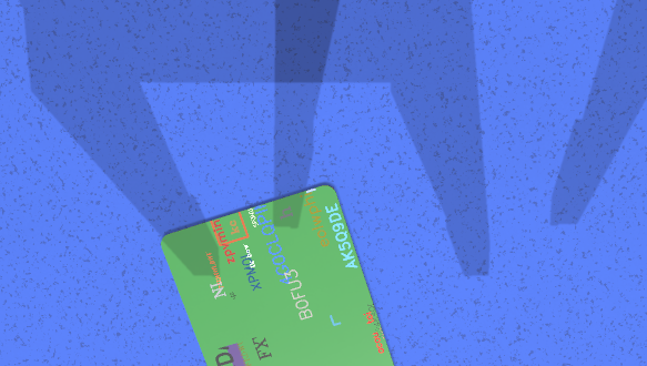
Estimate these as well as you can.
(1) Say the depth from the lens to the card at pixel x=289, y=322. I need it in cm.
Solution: around 17.3 cm
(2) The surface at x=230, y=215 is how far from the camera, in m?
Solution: around 0.169 m
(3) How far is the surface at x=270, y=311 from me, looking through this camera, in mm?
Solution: around 173 mm
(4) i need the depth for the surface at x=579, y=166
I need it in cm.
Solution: around 15.7 cm
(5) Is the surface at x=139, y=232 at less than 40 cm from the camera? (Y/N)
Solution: Y
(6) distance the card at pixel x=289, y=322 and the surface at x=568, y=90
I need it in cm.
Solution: around 10.4 cm
